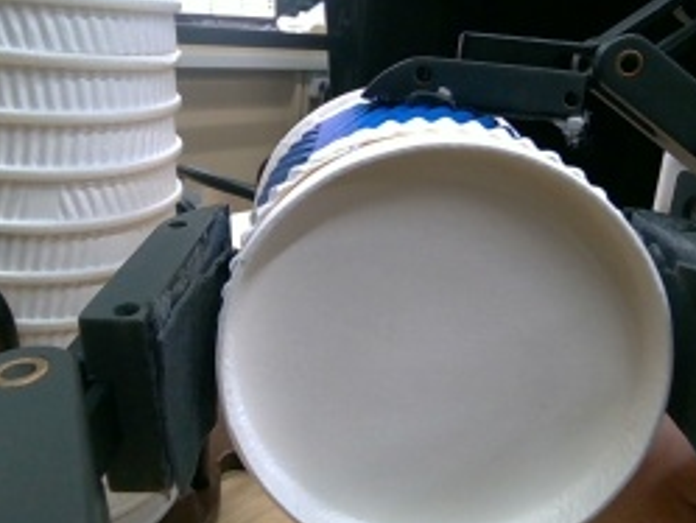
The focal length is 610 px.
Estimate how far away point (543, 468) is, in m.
0.084
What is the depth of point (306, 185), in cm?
7.9
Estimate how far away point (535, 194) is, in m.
0.080
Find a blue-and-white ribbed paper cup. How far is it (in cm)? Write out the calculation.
Pixel: (448, 345)
Opposite edges: (234, 273), (661, 412)
Size in pixels = sqrt((661 - 234)**2 + (412 - 273)**2) = 449 px
Real size ~ 6.0 cm
Distance = focal length * real size / size in pixels = 610 * 6.0 / 449 = 8.2 cm
